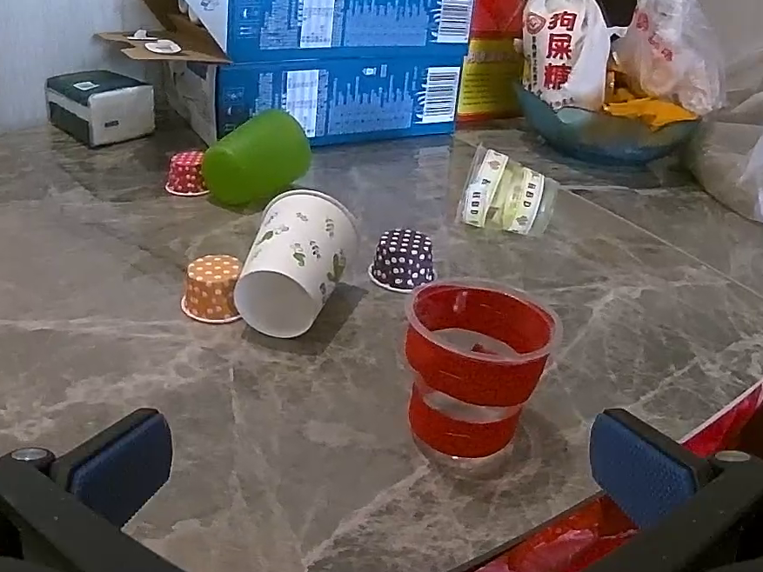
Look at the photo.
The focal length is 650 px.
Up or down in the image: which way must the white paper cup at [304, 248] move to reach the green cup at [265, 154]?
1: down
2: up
2
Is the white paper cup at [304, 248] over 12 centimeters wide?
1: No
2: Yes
1
